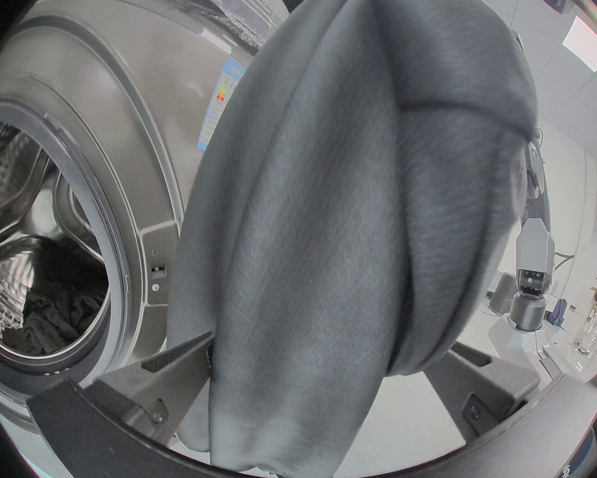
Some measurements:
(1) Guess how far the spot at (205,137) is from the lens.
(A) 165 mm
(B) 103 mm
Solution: A
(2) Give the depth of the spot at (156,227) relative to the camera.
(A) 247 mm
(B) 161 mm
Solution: B
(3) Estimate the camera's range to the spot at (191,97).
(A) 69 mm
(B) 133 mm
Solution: B
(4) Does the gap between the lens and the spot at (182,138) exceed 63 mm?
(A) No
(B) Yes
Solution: B
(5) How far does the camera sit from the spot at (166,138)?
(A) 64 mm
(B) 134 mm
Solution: B
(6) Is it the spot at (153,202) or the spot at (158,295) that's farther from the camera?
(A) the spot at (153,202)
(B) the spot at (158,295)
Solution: B
